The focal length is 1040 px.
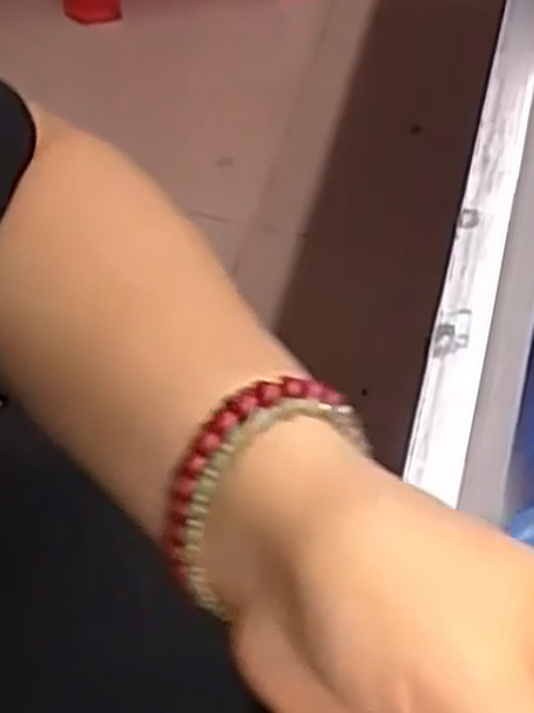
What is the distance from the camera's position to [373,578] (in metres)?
0.182

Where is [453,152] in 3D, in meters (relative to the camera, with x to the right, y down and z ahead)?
(0.248, -0.271, 1.355)

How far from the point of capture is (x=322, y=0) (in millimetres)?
1421

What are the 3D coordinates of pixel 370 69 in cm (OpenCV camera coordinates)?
(14.1, -38.8, 138.6)

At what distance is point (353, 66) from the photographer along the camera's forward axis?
4.613 ft

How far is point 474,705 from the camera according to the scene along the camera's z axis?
168 millimetres

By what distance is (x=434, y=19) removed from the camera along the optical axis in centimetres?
136.1

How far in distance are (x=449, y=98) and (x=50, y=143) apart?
42.91 inches

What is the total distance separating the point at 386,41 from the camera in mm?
1381

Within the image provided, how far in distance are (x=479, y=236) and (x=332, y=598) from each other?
0.817 ft

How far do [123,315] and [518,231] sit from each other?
28.7 cm

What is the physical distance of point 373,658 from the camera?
176 millimetres

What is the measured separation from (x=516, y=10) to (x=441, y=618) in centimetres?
36.2

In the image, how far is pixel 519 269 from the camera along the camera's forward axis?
51.2 cm

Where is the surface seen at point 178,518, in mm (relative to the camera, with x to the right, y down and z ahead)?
(-19, 35, 229)

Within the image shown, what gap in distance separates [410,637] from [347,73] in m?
1.302

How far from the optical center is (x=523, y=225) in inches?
19.69
